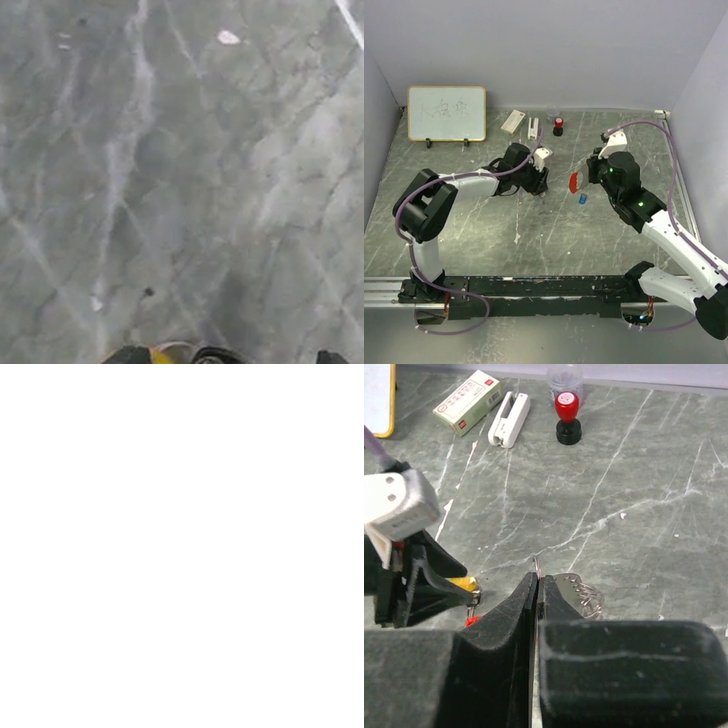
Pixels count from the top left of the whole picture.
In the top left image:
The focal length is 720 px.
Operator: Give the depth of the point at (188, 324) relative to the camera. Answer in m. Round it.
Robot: 0.19 meters
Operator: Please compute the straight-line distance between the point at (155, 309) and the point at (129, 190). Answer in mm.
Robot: 32 millimeters
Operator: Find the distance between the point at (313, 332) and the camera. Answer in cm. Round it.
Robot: 19 centimeters
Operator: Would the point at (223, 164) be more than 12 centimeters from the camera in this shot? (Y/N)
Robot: Y
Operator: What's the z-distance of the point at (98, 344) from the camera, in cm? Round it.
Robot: 18 centimeters
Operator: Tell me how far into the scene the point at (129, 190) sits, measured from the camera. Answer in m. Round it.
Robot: 0.19 meters
